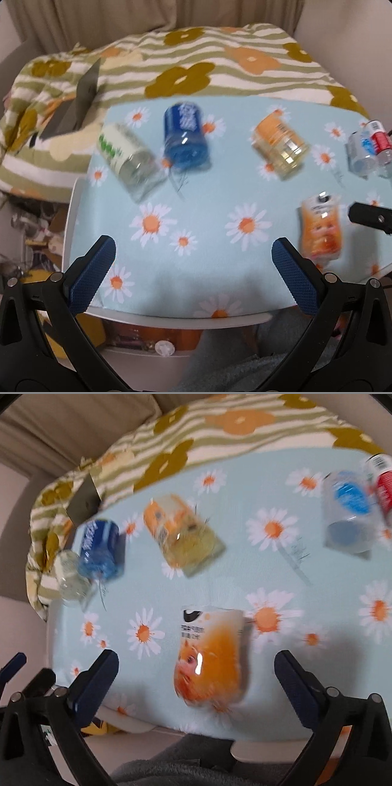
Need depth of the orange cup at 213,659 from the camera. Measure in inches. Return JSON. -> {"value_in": 5.3}
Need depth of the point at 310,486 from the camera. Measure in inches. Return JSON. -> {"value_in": 7.3}
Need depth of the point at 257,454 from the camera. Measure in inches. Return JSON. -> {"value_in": 9.0}
